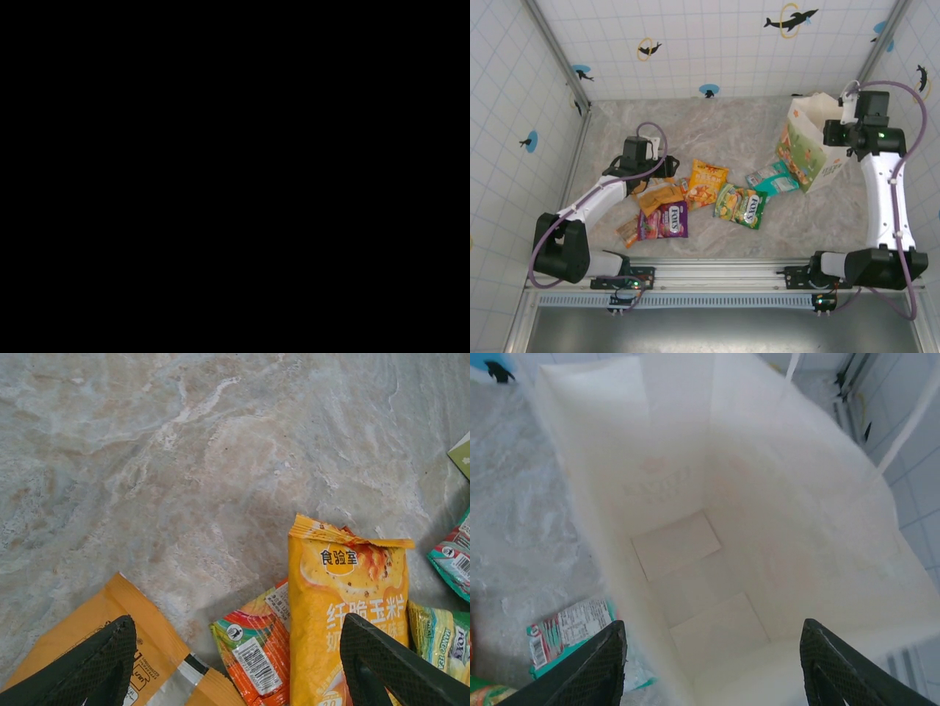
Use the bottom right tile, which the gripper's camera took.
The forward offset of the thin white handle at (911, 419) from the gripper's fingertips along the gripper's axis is 353 mm.
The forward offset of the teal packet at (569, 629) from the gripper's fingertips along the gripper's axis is 179 mm.
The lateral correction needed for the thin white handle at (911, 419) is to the right.
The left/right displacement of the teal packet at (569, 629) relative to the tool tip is 168 mm left.
